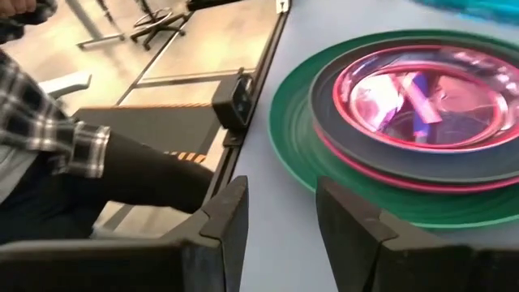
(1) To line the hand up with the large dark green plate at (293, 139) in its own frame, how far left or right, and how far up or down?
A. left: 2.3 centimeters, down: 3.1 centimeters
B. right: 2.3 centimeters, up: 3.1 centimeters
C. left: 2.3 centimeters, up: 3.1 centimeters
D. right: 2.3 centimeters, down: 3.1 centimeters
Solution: D
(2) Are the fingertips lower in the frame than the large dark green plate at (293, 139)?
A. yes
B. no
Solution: A
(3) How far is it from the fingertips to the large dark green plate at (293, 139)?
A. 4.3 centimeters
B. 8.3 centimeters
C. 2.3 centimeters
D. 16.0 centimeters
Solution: D
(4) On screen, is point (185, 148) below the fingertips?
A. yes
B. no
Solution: B
